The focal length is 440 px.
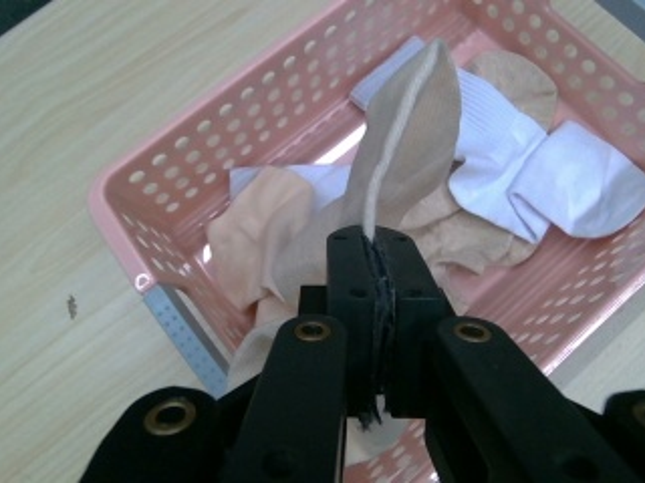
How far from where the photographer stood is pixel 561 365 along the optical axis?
0.877ft

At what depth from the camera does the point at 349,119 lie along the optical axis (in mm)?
310

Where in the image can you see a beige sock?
(406,141)

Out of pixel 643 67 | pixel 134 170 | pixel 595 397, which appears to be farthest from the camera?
pixel 643 67

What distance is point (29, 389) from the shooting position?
0.282m

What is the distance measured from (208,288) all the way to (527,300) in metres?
0.201

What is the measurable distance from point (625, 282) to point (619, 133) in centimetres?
13.6

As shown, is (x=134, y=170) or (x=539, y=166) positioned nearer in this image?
(x=134, y=170)

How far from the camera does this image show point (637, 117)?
267 mm

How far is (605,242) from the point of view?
269 millimetres

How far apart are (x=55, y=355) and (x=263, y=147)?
19.3 centimetres

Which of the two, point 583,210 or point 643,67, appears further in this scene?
point 643,67

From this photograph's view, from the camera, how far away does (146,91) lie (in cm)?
33.0

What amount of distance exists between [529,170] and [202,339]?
218 millimetres

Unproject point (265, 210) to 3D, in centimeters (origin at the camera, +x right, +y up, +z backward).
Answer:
(-3.4, 1.9, -26.4)

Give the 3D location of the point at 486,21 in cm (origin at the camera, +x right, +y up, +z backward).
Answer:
(11.9, 16.0, -31.3)

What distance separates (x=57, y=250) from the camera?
0.996ft

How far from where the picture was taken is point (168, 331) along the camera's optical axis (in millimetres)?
202
